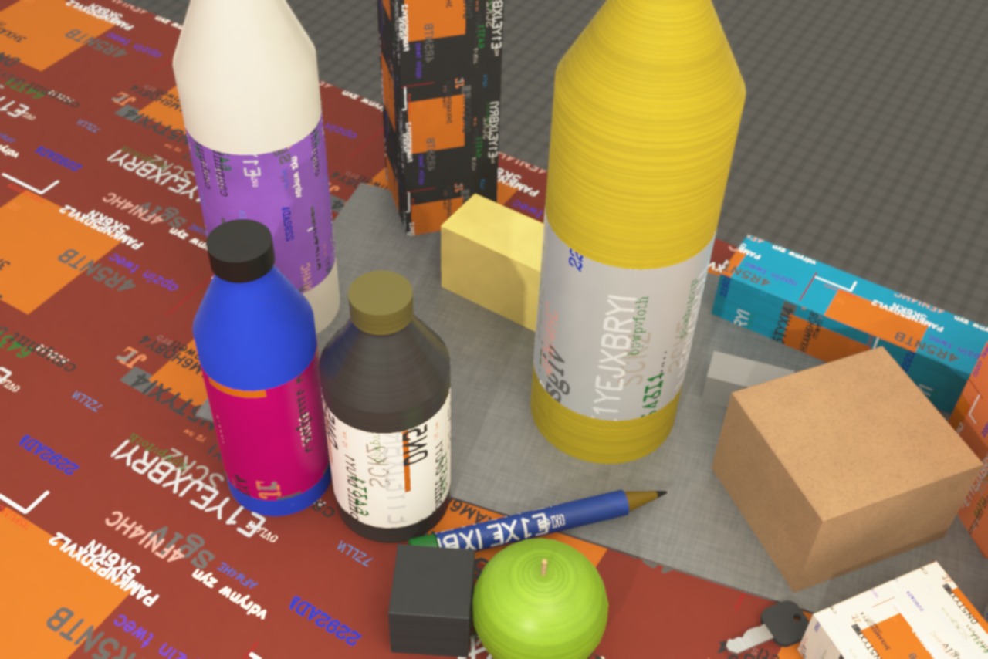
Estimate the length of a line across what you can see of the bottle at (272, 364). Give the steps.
True span ≈ 5.7 cm
Edges: (204, 380), (318, 354)
Span in the image = √((318 − 204)² + (380 − 354)²) = 117 px
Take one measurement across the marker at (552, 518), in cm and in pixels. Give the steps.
True span ≈ 13.3 cm
Edges: (436, 546), (666, 492)
Span in the image = √((666 − 436)² + (546 − 492)²) = 236 px
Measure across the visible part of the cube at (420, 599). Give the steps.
True span ≈ 4.0 cm
Edges: (390, 598), (471, 603)
Span in the image = √((471 − 390)² + (603 − 598)²) = 81 px
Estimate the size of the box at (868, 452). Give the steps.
True span ≈ 12.1 cm
Edges: (734, 503), (949, 423)
Span in the image = √((949 − 734)² + (503 − 423)²) = 229 px
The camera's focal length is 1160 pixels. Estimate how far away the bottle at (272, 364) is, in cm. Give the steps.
Distance from the camera = focal length × true span / span in the image = 1160 × 5.7 / 117 = 56.5 cm
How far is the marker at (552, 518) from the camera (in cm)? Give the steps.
Distance from the camera = focal length × true span / span in the image = 1160 × 13.3 / 236 = 65.4 cm
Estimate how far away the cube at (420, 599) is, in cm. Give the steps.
Distance from the camera = focal length × true span / span in the image = 1160 × 4.0 / 81 = 57.3 cm
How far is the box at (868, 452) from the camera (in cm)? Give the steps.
Distance from the camera = focal length × true span / span in the image = 1160 × 12.1 / 229 = 61.3 cm
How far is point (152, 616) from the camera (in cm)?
59.8
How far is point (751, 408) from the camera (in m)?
0.614
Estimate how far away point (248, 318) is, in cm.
54.3
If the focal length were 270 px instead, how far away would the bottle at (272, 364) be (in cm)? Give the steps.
Distance from the camera = focal length × true span / span in the image = 270 × 5.7 / 117 = 13.2 cm
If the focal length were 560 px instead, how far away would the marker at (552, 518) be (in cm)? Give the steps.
Distance from the camera = focal length × true span / span in the image = 560 × 13.3 / 236 = 31.6 cm
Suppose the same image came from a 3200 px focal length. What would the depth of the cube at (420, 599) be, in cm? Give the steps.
Distance from the camera = focal length × true span / span in the image = 3200 × 4.0 / 81 = 158.0 cm
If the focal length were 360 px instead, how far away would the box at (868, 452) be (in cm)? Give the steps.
Distance from the camera = focal length × true span / span in the image = 360 × 12.1 / 229 = 19.0 cm
